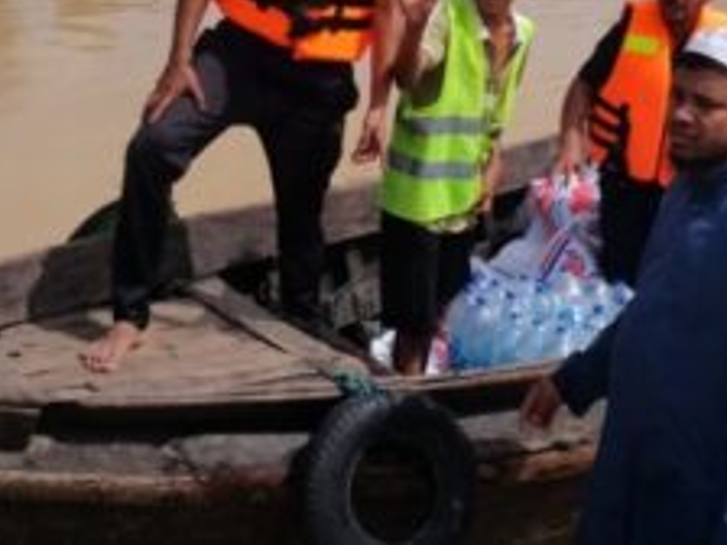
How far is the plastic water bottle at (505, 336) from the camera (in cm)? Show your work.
Edge pixels: (509, 311), (505, 366)
Real size ≈ 15.9 cm
Apparent size = √((509 − 505)² + (366 − 311)²) = 55 px
Focal length ≈ 1490 px
Depth = focal length × real size / apparent size = 1490 × 15.9 / 55 = 430.7 cm
